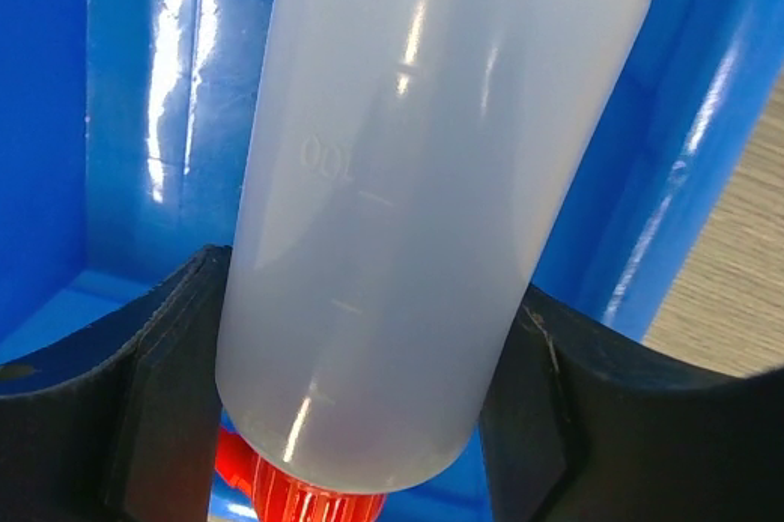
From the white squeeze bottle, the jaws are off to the left as seen in the photo.
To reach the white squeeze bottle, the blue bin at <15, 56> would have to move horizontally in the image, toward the right.
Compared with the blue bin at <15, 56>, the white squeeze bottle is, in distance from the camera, closer.
